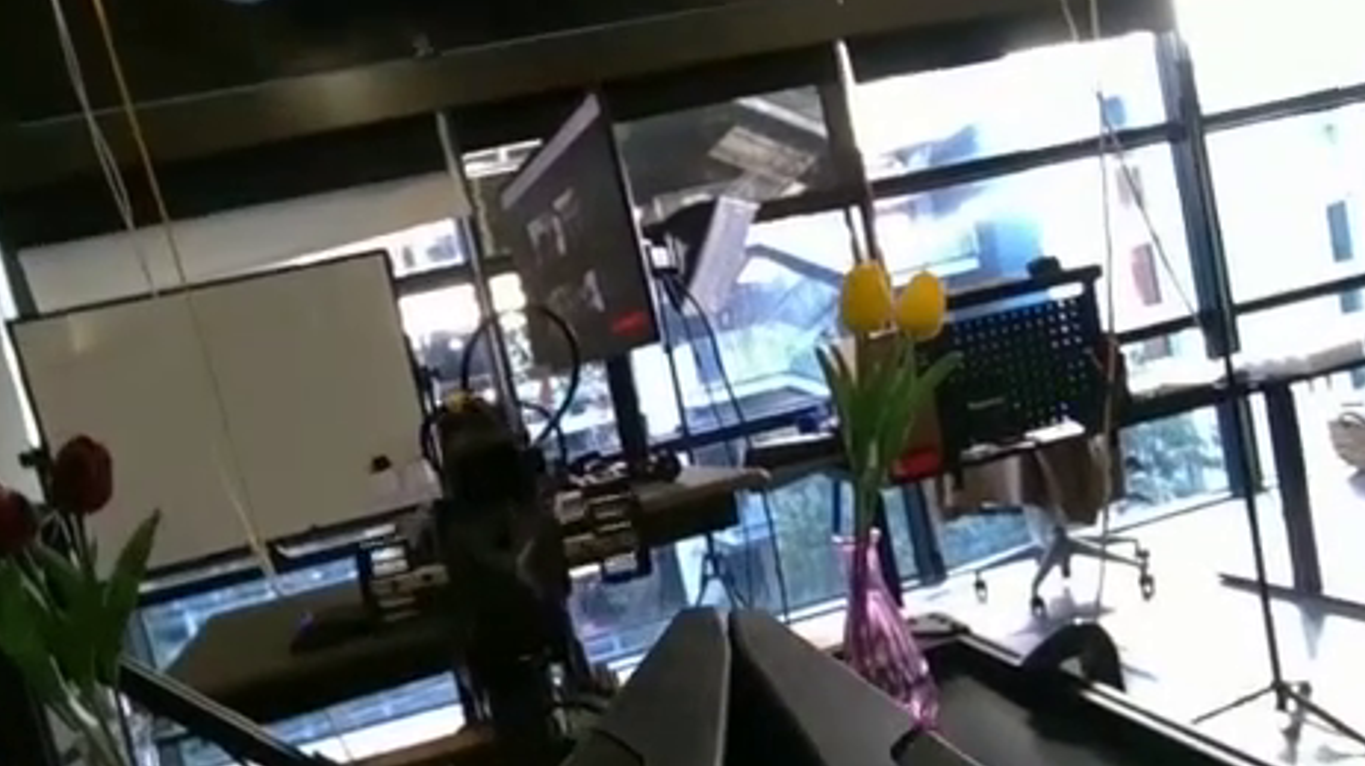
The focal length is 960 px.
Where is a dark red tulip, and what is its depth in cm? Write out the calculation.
Pixel: (84, 464)
Opposite edges: (78, 514), (86, 438)
Size in pixels = sqrt((86 - 78)**2 + (514 - 438)**2) = 76 px
True size ~ 4.4 cm
Depth = focal length * true size / size in pixels = 960 * 4.4 / 76 = 55.6 cm
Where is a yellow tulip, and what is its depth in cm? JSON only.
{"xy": [871, 287], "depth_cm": 65.7}
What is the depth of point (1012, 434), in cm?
241.0
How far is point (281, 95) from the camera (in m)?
3.39
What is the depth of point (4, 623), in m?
0.56
